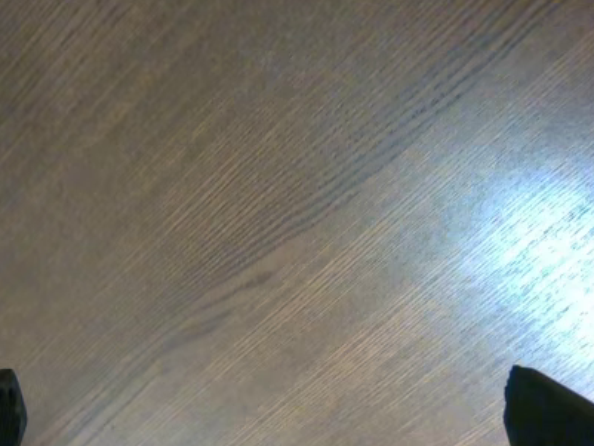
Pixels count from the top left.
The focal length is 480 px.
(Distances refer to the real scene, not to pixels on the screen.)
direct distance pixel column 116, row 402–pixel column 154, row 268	10.3 cm
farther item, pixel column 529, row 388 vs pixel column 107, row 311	pixel column 107, row 311
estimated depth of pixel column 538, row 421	8.6 cm
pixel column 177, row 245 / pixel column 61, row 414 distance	15.2 cm
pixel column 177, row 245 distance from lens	30.0 cm
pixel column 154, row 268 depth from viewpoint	30.3 cm
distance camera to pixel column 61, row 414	32.4 cm
